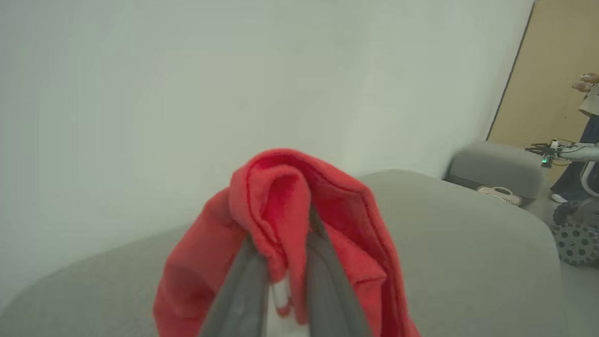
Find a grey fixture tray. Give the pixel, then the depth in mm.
There isn't a grey fixture tray in this view.
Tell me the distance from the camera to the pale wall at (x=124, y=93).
It's about 338 mm away.
